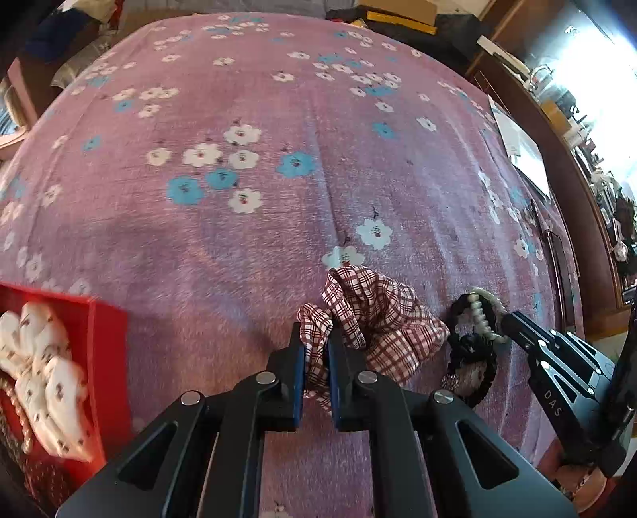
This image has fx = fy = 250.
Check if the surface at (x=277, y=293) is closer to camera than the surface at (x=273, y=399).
no

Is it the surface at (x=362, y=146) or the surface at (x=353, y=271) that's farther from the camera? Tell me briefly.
The surface at (x=362, y=146).

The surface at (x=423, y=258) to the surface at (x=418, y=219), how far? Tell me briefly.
approx 1.3 in

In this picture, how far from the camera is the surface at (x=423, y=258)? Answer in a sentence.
Its depth is about 6.4 in.

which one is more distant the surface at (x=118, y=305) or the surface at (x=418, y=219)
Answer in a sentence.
The surface at (x=418, y=219) is further away.

